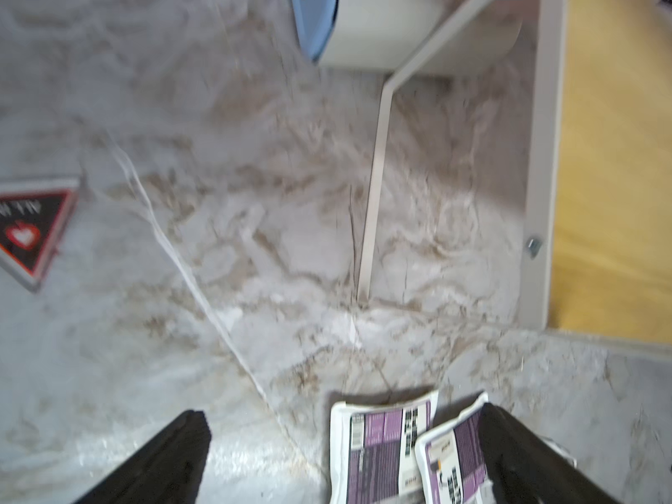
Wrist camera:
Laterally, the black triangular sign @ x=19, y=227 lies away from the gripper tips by eight inches left.
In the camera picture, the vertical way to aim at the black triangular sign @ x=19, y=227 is up.
